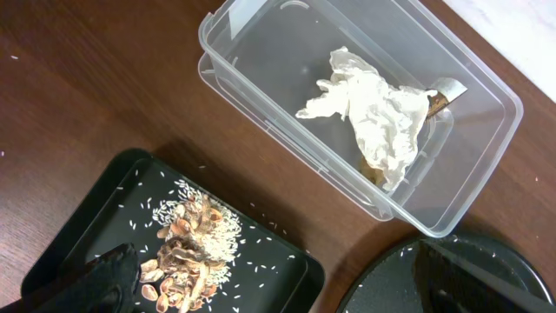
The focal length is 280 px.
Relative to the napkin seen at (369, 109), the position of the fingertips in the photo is lower.
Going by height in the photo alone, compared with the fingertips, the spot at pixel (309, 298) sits lower.
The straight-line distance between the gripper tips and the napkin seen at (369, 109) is 272 millimetres.
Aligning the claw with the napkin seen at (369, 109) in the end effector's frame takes 106 millimetres right and 23 millimetres down.
